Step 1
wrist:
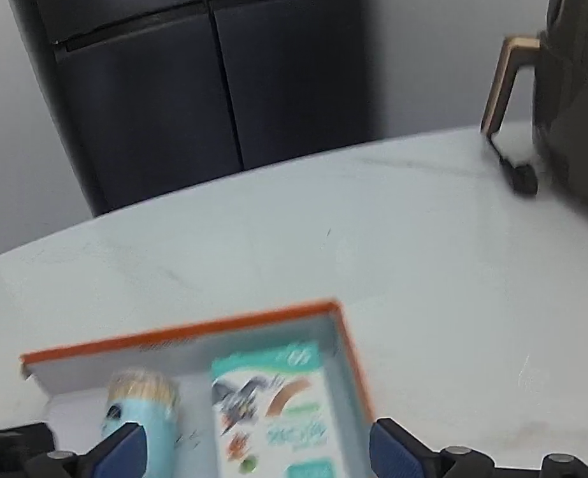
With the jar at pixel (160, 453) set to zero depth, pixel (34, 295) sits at 16 cm.
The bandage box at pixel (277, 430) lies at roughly 23 cm from the camera.
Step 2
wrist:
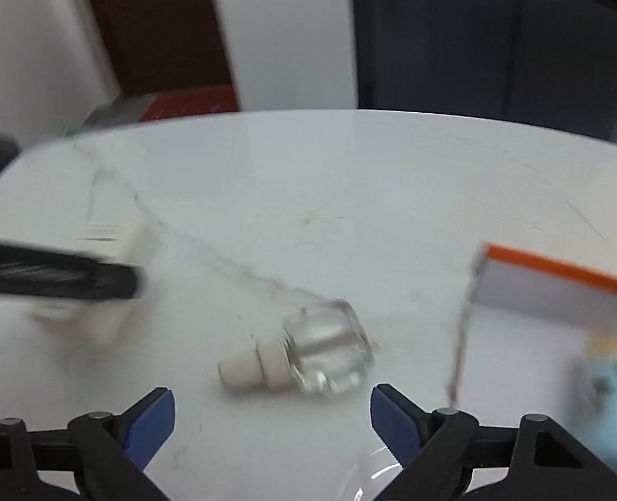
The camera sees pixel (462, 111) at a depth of 108 cm.
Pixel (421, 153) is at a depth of 34 cm.
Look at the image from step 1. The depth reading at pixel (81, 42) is 100 cm.
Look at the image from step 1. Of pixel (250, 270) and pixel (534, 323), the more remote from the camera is pixel (250, 270).
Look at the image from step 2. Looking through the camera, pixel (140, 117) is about 189 cm away.
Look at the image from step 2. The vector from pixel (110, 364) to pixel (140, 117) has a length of 196 cm.
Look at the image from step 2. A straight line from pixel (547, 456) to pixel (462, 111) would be 116 cm long.
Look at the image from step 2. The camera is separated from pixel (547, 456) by 7 cm.
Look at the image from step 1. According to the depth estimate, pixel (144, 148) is 118 cm from the camera.
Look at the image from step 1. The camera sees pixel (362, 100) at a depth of 130 cm.
